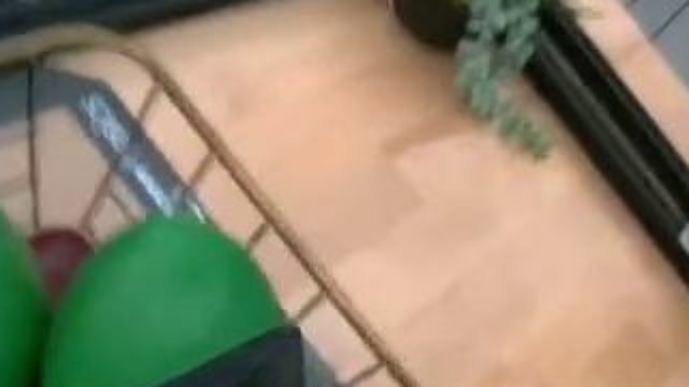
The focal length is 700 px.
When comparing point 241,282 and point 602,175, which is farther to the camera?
point 602,175

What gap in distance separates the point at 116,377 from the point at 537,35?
1.356 ft

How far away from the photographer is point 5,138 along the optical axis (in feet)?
1.120

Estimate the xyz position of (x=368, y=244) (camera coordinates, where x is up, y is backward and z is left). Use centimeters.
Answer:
(-2.8, -38.9, -1.4)

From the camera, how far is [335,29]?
1.491 feet

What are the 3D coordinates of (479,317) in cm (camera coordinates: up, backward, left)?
(-7.1, -39.3, -7.8)

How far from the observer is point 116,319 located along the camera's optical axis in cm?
19.6

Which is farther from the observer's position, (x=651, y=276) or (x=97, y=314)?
(x=651, y=276)

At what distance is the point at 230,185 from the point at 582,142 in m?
0.264

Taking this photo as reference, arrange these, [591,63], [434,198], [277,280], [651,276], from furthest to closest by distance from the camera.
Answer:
1. [591,63]
2. [651,276]
3. [434,198]
4. [277,280]

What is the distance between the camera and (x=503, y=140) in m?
0.470

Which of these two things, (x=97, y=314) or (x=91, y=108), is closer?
(x=97, y=314)

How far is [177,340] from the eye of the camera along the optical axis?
0.645 feet

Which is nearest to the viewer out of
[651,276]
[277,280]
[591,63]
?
[277,280]

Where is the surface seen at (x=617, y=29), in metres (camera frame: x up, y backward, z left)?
(0.146, -0.588, -0.239)

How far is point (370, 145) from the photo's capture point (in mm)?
422

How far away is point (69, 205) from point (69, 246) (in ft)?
0.225

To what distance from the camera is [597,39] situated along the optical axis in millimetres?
565

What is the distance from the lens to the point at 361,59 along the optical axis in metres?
0.452

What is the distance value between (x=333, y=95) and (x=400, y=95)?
0.047 m

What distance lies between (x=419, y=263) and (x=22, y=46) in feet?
0.758

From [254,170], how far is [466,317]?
0.465ft

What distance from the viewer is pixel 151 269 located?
0.666 feet
